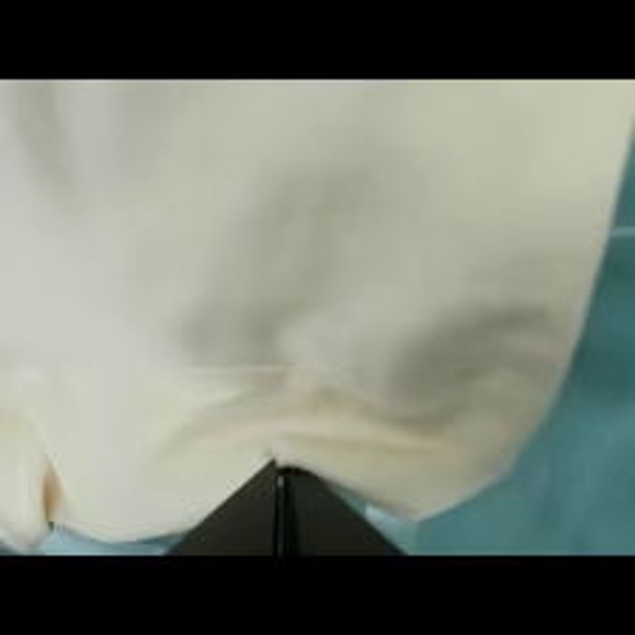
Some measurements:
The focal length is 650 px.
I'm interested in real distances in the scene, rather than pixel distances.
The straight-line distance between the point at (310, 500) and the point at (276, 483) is 1.5 centimeters.
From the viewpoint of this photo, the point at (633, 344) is 12.8 centimeters away.
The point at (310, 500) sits 16.1 centimeters from the camera.
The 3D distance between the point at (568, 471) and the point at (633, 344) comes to 4.1 centimeters.
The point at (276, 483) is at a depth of 17.4 centimeters.
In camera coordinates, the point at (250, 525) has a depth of 14.5 centimeters.
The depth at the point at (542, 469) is 16.0 centimeters.
